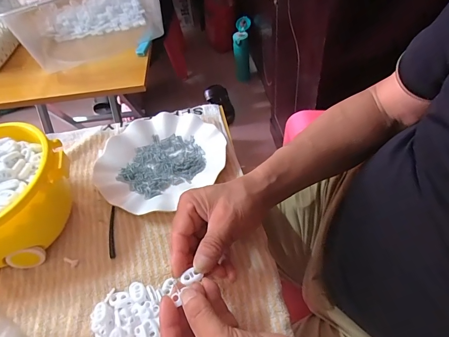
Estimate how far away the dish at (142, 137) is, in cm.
47.1
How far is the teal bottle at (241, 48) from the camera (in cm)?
141.2
